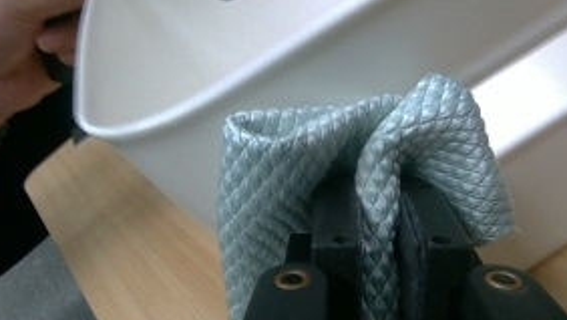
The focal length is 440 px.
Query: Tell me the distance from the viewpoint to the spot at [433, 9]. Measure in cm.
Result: Roughly 10.4 centimeters
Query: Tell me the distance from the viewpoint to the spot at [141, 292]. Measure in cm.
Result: Roughly 29.8 centimeters
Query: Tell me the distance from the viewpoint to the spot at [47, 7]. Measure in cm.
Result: Roughly 28.0 centimeters
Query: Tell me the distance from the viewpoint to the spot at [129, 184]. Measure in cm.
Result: Roughly 40.7 centimeters
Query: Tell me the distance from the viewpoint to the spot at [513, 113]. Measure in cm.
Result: Roughly 22.6 centimeters
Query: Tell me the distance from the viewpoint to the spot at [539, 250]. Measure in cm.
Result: Roughly 16.9 centimeters
